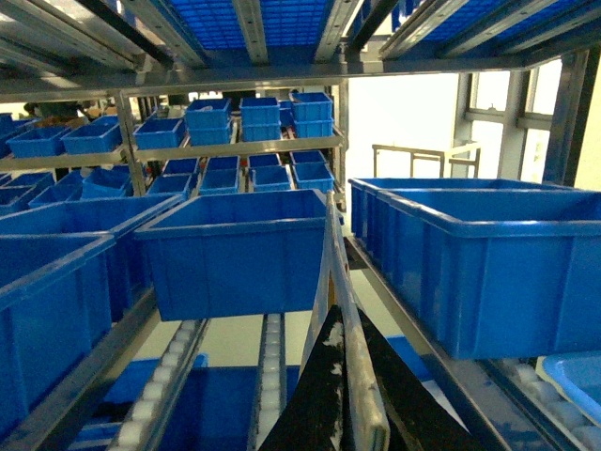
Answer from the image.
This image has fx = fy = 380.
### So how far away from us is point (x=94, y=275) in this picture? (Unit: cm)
52.6

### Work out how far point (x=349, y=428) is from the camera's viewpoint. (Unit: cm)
6.9

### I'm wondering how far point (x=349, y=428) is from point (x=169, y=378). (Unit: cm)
51.7

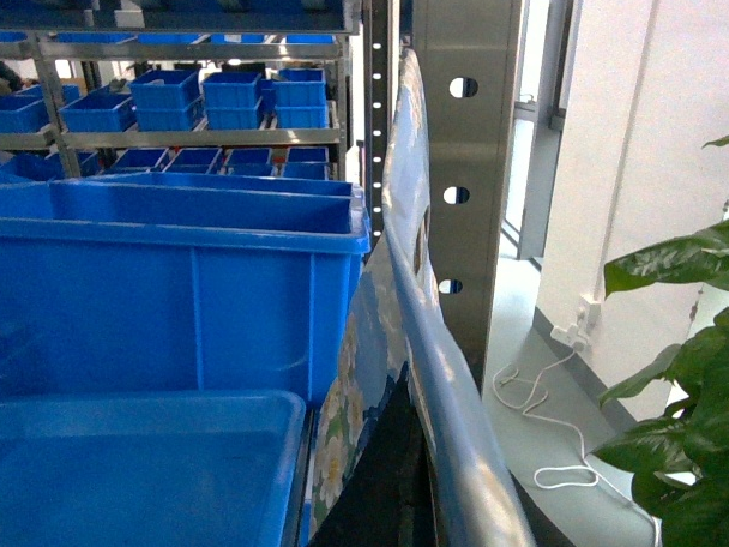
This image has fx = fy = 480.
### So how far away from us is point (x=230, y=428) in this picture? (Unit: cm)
41.2

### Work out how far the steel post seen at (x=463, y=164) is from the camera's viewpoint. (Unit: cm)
24.6

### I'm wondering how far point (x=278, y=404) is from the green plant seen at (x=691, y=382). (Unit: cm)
82.0

